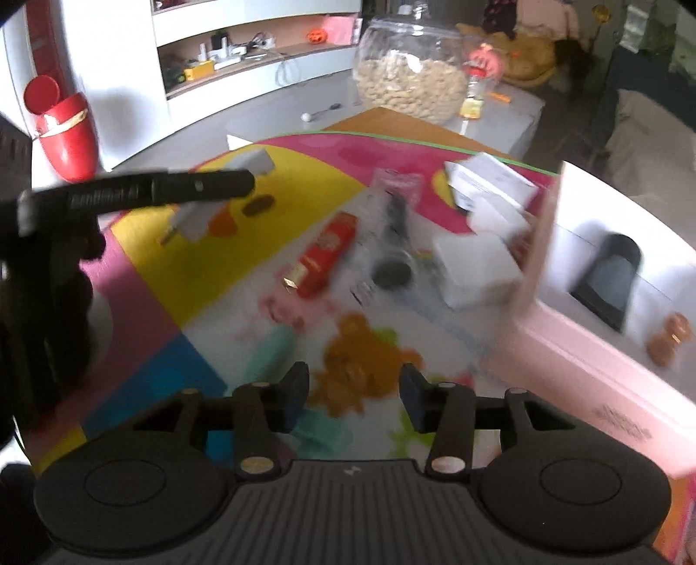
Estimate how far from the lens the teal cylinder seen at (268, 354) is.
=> The depth is 7.2 inches.
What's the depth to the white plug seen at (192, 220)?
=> Roughly 6.7 inches from the viewpoint.
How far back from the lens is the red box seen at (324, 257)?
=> The camera is 8.5 inches from the red box seen at (324, 257).
